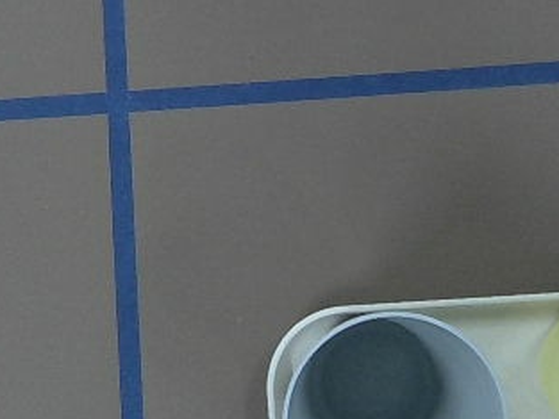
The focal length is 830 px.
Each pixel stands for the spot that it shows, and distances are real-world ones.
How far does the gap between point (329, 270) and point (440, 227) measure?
5.3 centimetres

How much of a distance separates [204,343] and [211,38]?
0.459ft

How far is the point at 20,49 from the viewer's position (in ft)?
1.254

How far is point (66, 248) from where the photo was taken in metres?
0.378

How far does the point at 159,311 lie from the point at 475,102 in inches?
6.78

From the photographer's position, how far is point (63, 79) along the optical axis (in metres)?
0.381

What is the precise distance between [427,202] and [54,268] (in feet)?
0.564

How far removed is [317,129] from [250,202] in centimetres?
4.5

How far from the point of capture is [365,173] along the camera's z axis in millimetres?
378

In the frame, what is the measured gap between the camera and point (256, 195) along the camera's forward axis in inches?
14.89

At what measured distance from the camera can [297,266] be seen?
37.7cm

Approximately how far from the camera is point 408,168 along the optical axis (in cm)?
37.8

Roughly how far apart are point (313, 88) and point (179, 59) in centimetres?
6.3

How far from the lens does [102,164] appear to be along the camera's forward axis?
0.380 meters

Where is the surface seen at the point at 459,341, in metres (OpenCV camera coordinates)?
(0.063, 0.046, 0.296)

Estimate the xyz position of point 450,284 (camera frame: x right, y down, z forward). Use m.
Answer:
(0.077, 0.033, 0.375)

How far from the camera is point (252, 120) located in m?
0.380

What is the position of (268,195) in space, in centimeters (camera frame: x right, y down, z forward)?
(-0.5, -0.7, 37.8)
